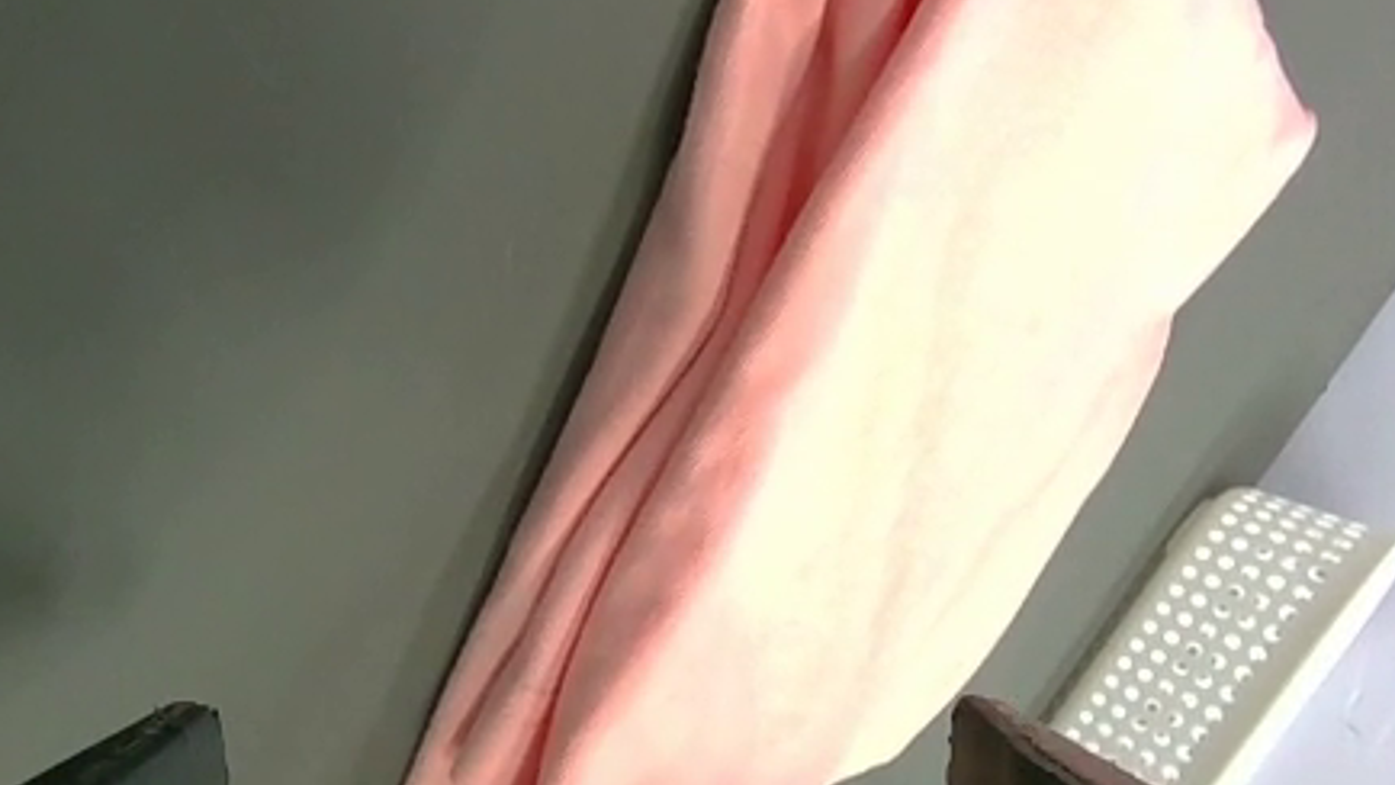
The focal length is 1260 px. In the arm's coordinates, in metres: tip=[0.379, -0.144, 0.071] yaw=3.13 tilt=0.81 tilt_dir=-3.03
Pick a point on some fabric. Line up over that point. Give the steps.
Fabric: pixel (994, 107)
Spot straight below the gripper: (297, 514)
Gap right in the image: about 0.126 m
Gap up in the image: about 0.026 m
Image right, in the arm's axes = (cos(yaw), sin(yaw)) = (cos(3.13), sin(3.13)) = (-1.000, 0.012)
Image up, in the arm's axes = (-sin(yaw), cos(yaw)) = (-0.012, -1.000)
Move = gap right * image right + gap up * image up = 0.126 * (-1.000, 0.012) + 0.026 * (-0.012, -1.000) = (-0.126, -0.024) m
Goal = tip + move = (0.379, -0.144) + (-0.126, -0.024) = (0.253, -0.168) m
Distance to move = sqrt((-0.126)^2 + (-0.024)^2) = 0.128 m
Lined up already (within 0.02 m)? 0.128 >= 0.02, so no
